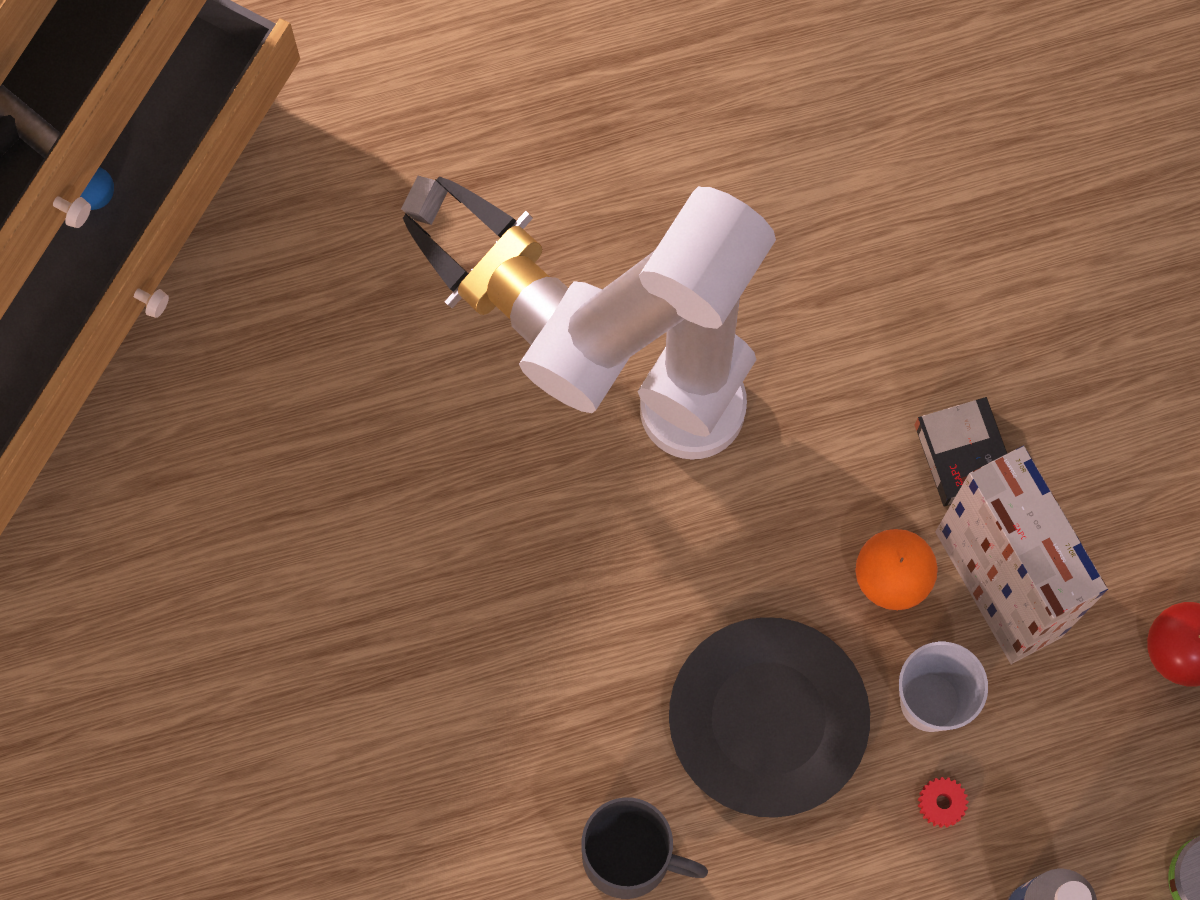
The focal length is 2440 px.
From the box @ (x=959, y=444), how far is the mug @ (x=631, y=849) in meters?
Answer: 0.51 metres
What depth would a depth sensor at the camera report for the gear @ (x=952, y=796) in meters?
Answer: 2.32 metres
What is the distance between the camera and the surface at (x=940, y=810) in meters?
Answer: 2.31 metres
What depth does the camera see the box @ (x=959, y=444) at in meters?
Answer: 2.39 metres
